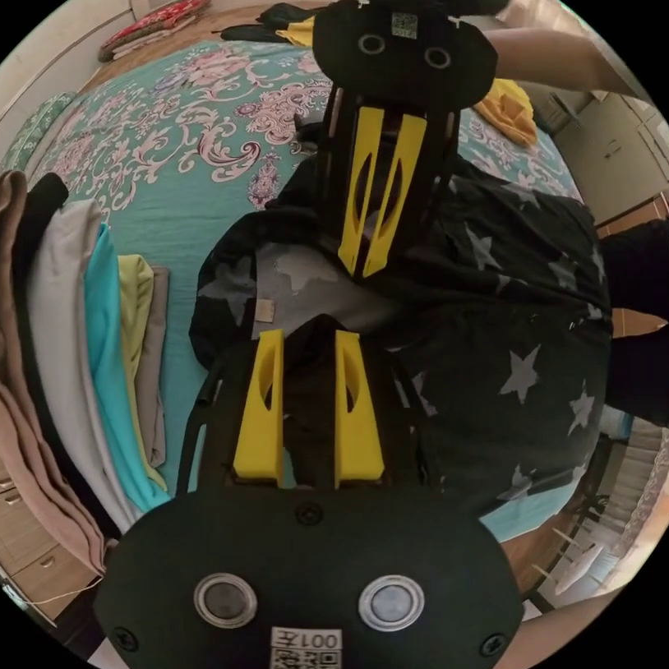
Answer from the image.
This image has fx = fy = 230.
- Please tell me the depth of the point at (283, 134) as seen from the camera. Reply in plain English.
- 25.1 cm or so.
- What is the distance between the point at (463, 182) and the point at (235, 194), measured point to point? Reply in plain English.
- 30.3 cm
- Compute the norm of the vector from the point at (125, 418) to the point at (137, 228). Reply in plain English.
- I get 25.5 cm.
